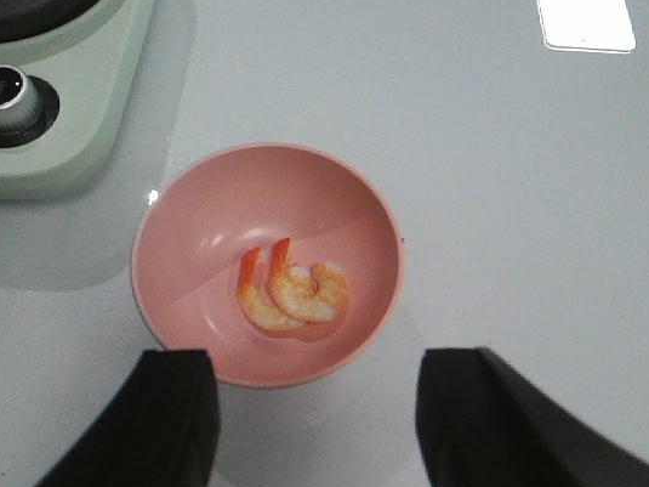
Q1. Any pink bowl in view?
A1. yes

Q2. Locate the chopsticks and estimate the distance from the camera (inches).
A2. I can't find the chopsticks in this picture.

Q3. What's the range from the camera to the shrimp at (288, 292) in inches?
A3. 13.1 in

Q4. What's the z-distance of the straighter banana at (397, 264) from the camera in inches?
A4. I don't see any straighter banana in this image.

